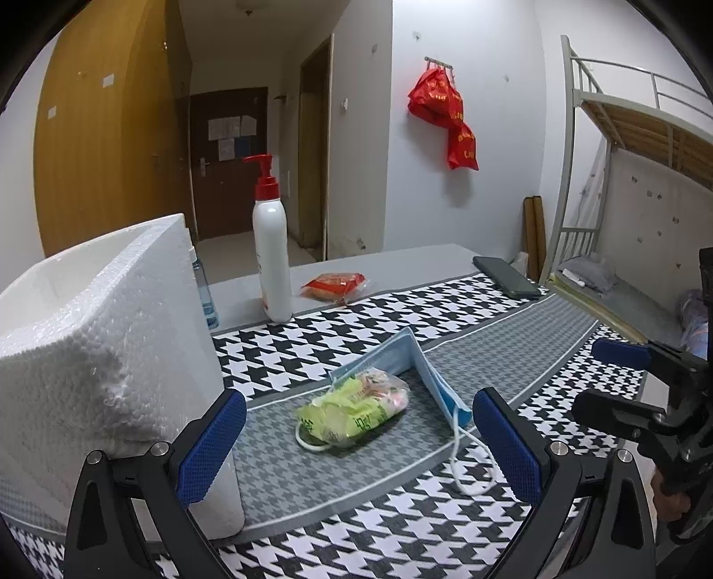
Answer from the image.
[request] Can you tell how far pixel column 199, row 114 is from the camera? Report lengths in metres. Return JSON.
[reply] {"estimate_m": 2.37}
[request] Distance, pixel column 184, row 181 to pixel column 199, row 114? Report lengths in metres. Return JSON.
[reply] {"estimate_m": 1.01}
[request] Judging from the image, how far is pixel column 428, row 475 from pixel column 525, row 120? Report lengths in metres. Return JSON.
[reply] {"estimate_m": 2.35}
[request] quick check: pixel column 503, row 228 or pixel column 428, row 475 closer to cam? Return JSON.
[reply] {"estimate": "pixel column 428, row 475"}
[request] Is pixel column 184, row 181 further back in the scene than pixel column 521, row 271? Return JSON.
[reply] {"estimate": true}
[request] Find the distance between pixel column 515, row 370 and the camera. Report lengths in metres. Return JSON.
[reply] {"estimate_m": 0.26}
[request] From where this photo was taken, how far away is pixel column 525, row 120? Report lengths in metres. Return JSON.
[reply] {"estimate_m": 1.43}
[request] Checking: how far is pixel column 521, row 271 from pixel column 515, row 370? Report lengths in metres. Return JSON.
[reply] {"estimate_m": 2.04}
